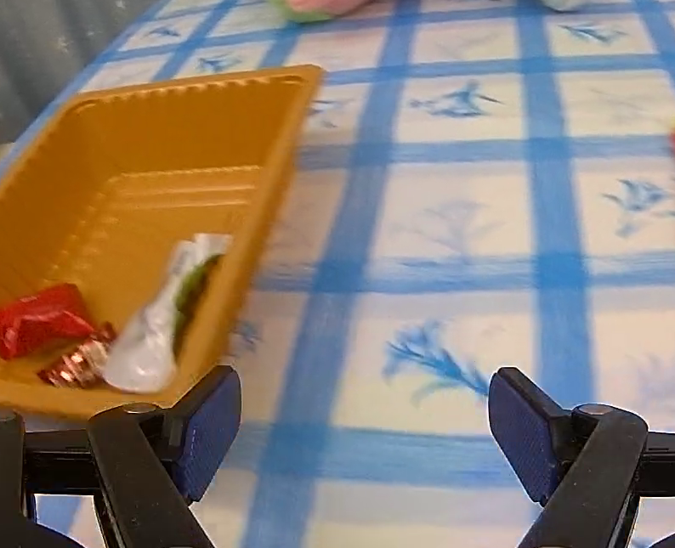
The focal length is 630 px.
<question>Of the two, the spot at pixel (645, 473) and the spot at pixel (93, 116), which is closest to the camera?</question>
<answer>the spot at pixel (645, 473)</answer>
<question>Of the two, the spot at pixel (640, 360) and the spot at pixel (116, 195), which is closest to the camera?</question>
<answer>the spot at pixel (640, 360)</answer>
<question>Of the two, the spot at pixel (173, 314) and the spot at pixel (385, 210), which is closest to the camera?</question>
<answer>the spot at pixel (173, 314)</answer>
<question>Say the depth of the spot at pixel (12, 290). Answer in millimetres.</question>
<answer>~376 mm</answer>
